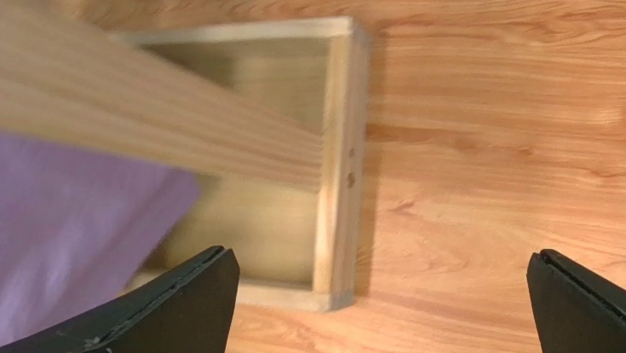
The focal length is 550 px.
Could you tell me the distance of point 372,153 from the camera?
48.1 cm

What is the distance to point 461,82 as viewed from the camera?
456 mm

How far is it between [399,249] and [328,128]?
11.8 centimetres

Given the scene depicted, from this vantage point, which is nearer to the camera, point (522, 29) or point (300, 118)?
point (522, 29)

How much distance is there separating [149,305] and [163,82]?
0.178 metres

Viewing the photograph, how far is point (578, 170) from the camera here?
408 mm

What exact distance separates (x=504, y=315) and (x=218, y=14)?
0.396m

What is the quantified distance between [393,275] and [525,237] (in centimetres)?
11.3

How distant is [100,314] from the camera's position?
0.102 metres

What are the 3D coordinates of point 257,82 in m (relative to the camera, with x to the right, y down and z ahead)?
(-0.050, -0.088, 0.528)

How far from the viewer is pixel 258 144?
0.352 metres

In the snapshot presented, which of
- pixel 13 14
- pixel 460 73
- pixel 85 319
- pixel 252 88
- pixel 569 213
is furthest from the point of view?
pixel 252 88

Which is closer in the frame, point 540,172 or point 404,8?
point 540,172

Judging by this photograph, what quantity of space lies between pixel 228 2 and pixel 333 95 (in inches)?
7.46

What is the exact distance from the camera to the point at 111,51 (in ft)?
0.773

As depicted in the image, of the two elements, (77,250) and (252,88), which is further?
(252,88)

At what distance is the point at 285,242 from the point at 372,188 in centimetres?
9.3

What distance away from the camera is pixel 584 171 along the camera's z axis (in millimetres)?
406

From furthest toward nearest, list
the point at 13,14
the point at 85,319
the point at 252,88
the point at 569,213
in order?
the point at 252,88 > the point at 569,213 > the point at 13,14 > the point at 85,319

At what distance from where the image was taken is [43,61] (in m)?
0.212

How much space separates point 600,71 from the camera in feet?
1.344

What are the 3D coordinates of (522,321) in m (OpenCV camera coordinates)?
(0.165, 0.114, 0.411)

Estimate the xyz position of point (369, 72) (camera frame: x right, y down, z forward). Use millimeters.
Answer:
(51, -93, 491)
